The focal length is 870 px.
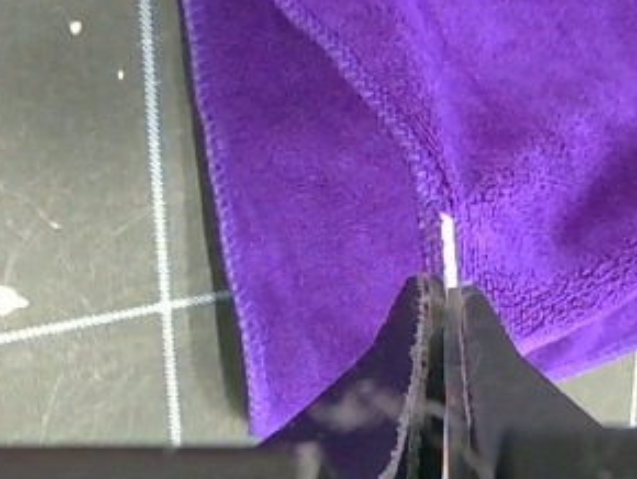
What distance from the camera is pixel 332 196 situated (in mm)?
294

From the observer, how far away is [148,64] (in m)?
0.264

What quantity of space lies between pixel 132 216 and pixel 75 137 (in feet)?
0.097

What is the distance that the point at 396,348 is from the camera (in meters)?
0.110

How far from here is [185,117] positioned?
0.895 ft

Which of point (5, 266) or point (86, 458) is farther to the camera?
point (5, 266)

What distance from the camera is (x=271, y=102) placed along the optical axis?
278 millimetres

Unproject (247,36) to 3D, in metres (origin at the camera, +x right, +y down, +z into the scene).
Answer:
(-0.021, -0.063, 0.269)

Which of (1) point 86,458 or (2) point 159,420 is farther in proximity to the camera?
(2) point 159,420

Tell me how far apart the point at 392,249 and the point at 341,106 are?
0.054 m

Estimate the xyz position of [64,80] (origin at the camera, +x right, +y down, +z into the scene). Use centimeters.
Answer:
(-7.1, -4.6, 25.6)

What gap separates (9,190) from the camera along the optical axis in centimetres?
25.9

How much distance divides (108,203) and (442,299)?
16.4 cm

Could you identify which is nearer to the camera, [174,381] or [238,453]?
[238,453]

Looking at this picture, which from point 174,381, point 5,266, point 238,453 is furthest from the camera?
point 174,381

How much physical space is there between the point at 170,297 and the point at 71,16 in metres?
0.091

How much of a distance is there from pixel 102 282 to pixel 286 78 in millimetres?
84

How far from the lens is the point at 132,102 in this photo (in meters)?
0.265

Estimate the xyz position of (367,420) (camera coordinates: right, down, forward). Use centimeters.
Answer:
(0.5, 1.8, 8.7)

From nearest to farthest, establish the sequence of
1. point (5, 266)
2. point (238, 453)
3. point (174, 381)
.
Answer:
point (238, 453), point (5, 266), point (174, 381)

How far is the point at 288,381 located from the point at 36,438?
0.078 metres

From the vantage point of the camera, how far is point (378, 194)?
11.78 inches

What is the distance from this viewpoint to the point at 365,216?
0.983 ft
